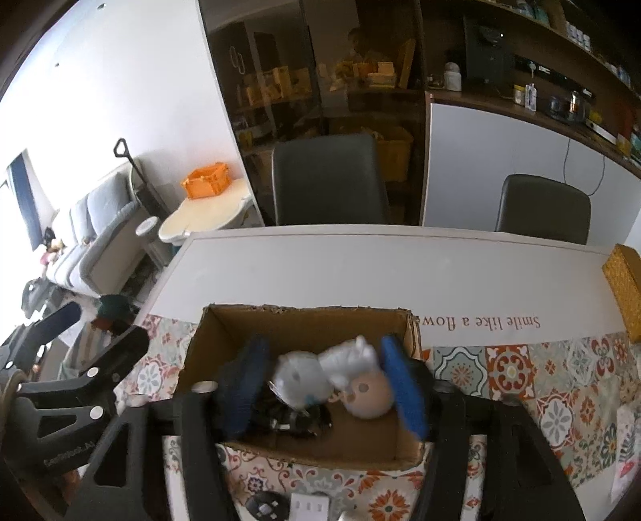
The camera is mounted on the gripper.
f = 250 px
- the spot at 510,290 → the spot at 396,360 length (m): 0.439
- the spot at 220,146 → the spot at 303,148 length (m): 0.928
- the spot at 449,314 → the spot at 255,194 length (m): 1.130
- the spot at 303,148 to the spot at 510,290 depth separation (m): 0.381
